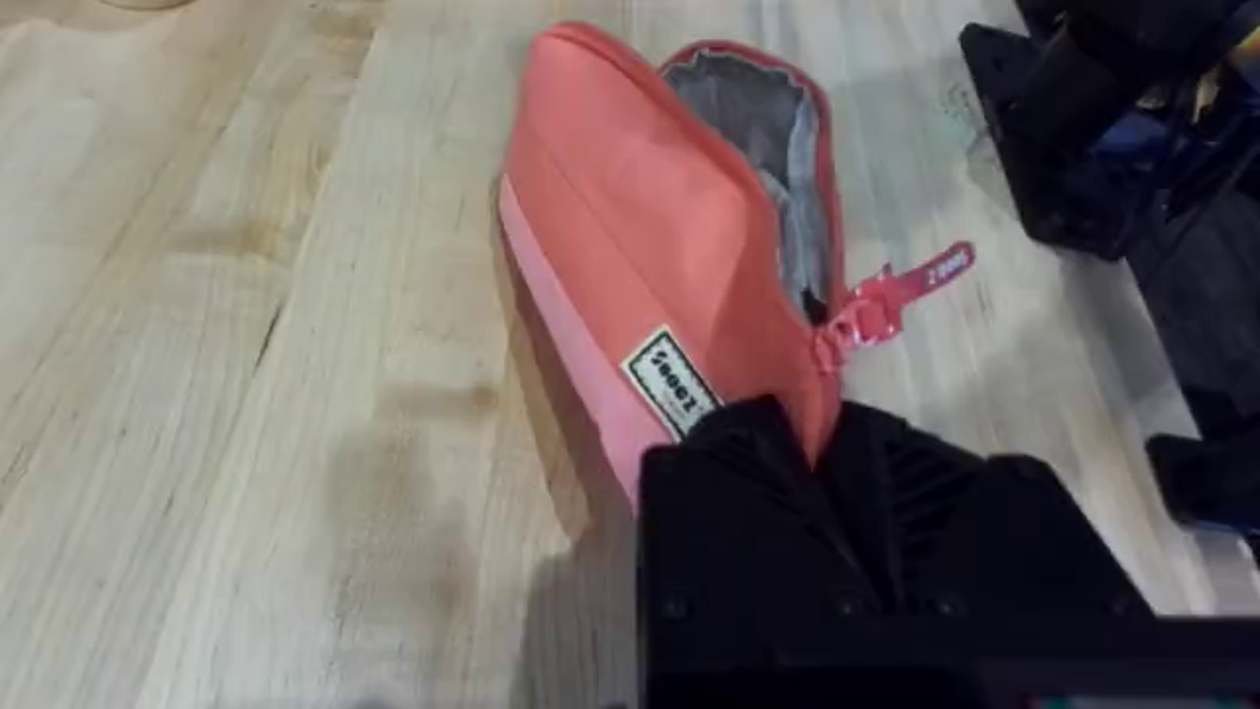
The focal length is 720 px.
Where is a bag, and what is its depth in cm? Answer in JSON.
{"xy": [672, 199], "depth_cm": 21.2}
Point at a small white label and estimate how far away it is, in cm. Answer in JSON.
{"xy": [658, 367], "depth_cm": 21.3}
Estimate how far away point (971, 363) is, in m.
0.36
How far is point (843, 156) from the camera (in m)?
0.42
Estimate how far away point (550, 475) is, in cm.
27.5
